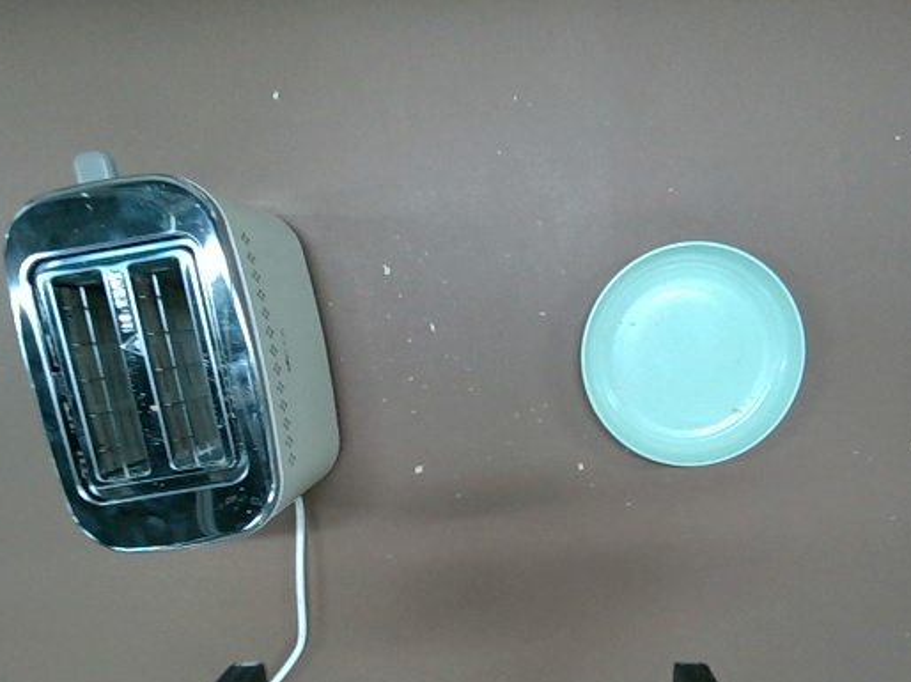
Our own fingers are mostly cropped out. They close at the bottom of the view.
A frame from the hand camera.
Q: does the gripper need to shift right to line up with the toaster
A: No.
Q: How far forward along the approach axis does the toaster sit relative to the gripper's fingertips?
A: ~31.0 centimeters.
